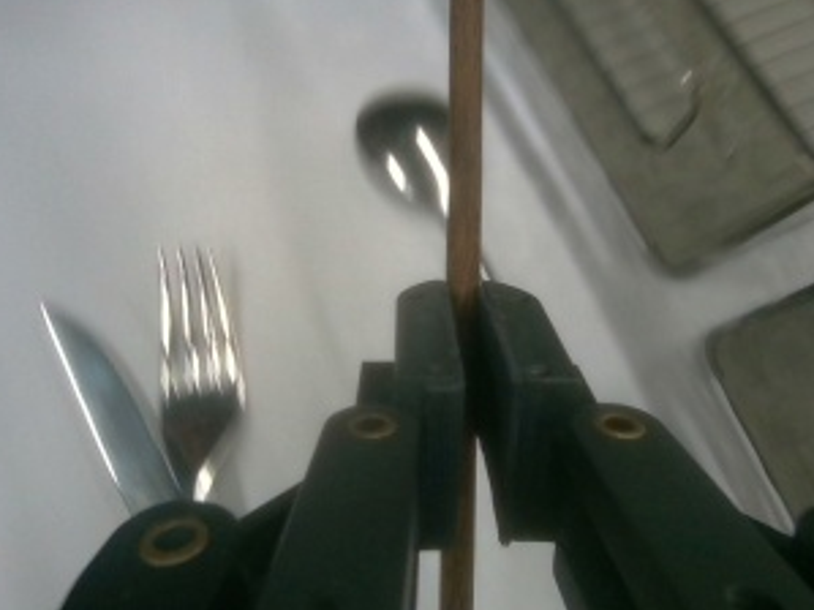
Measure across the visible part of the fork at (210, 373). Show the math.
Actual size ≈ 2.4 cm
Opposite edges: (161, 374), (239, 373)
Apparent size = √((239 − 161)² + (374 − 373)²) = 78 px
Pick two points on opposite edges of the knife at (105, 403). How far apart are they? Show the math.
Actual size ≈ 1.5 cm
Opposite edges: (85, 413), (129, 392)
Apparent size = √((129 − 85)² + (413 − 392)²) = 49 px
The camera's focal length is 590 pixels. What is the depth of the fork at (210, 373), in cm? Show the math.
Distance from the camera = focal length × actual size / apparent size = 590 × 2.4 / 78 = 18.2 cm
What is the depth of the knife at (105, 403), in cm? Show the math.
Distance from the camera = focal length × actual size / apparent size = 590 × 1.5 / 49 = 18.1 cm
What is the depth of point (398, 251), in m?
0.20
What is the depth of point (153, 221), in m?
0.19
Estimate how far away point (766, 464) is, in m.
0.18
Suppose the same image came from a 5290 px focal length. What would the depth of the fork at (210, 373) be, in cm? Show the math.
Distance from the camera = focal length × actual size / apparent size = 5290 × 2.4 / 78 = 162.8 cm
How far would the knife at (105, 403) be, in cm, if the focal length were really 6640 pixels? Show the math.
Distance from the camera = focal length × actual size / apparent size = 6640 × 1.5 / 49 = 203.3 cm
